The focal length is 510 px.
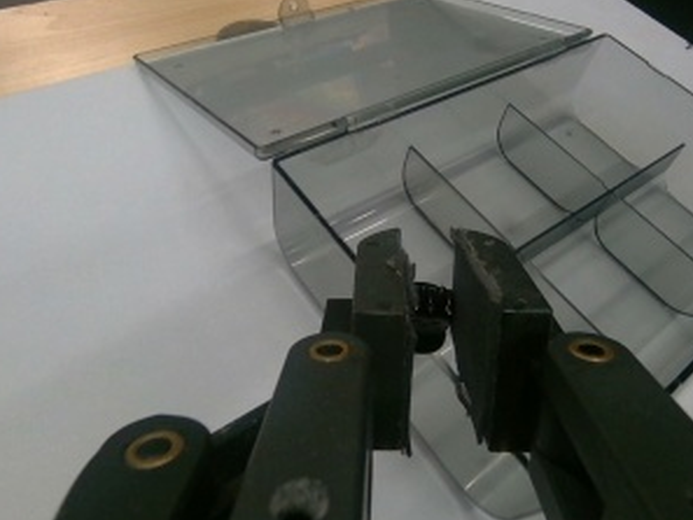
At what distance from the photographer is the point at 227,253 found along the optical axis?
0.631ft

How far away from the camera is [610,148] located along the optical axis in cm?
25.2

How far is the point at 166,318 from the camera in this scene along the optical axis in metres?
0.17

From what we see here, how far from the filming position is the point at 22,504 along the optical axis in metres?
0.14

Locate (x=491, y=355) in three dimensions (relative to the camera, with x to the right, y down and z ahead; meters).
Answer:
(0.022, 0.015, 0.076)

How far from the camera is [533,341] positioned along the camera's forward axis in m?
0.07

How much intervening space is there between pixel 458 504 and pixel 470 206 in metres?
0.10

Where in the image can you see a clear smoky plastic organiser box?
(582,206)

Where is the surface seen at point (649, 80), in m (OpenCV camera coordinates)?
(0.140, -0.083, 0.225)

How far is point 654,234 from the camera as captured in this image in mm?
194

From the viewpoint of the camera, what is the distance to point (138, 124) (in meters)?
0.23

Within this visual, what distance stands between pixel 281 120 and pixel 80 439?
0.405 feet

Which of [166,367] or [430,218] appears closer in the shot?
[166,367]

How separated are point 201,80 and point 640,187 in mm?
207

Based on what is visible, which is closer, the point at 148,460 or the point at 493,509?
the point at 148,460

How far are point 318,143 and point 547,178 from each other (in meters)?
0.11

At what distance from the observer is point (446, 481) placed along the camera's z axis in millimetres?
153

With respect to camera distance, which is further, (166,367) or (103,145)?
(103,145)
